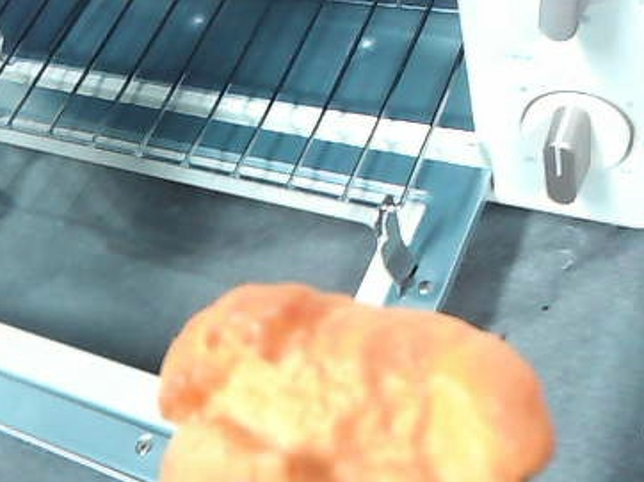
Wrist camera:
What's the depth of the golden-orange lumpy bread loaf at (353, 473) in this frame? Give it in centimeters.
The camera is 9.4 centimeters from the golden-orange lumpy bread loaf at (353, 473).
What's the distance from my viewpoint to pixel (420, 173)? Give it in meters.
Somewhere near 0.338 meters.
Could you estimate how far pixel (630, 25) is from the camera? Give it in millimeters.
Estimated at 233 millimeters.
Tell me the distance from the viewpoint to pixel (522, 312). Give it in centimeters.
Approximately 33.0 centimeters.
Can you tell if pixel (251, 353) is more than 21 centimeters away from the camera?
no
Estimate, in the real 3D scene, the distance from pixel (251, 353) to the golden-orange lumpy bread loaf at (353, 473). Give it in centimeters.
Close to 2.0 centimeters.
